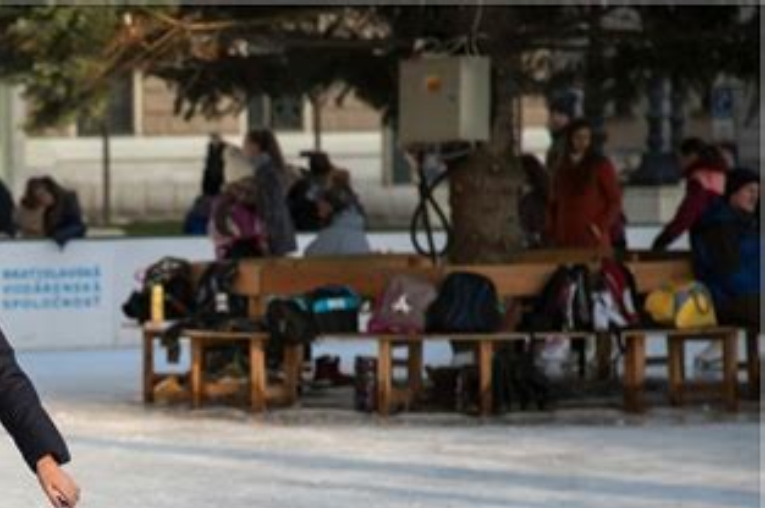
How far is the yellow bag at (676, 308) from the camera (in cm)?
1714.1
